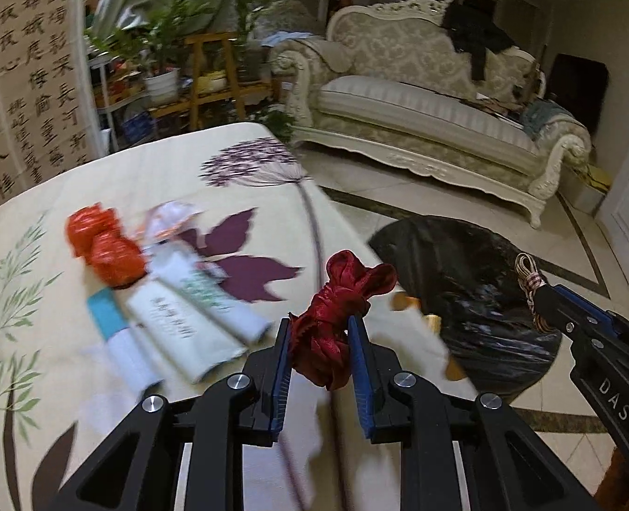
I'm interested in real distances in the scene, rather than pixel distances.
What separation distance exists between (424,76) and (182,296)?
6.688ft

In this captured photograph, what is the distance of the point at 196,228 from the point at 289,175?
10.9cm

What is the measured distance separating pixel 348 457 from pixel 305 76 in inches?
63.54

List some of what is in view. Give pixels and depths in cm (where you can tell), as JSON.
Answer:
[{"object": "crumpled orange wrapper", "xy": [105, 246], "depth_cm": 15.5}, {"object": "calligraphy screen", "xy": [5, 97]}, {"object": "floral tablecloth", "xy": [37, 316]}, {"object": "pale wrapper", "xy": [173, 218], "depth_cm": 18.8}, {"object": "dark red satin ribbon", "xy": [340, 302], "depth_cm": 12.1}, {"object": "cream sofa", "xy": [429, 97], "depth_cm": 126.2}]

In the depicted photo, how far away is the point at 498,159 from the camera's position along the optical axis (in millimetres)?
1199

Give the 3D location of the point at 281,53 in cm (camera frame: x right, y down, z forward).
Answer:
(-19.0, -111.2, 128.5)

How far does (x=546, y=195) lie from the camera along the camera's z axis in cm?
119.4

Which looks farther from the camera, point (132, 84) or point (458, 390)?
point (132, 84)

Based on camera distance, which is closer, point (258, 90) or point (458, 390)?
point (458, 390)

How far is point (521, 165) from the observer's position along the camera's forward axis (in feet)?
3.804

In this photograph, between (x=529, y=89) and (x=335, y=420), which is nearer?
(x=335, y=420)

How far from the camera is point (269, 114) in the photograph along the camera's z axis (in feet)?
4.497

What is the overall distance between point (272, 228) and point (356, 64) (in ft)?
6.488

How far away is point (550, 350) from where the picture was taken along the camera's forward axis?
220mm

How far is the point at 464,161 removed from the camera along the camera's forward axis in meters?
1.317

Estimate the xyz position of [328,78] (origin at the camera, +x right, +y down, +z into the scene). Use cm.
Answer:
(7.5, -98.7, 137.5)

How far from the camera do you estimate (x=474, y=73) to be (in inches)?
54.86

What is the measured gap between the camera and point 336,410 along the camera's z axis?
130 millimetres
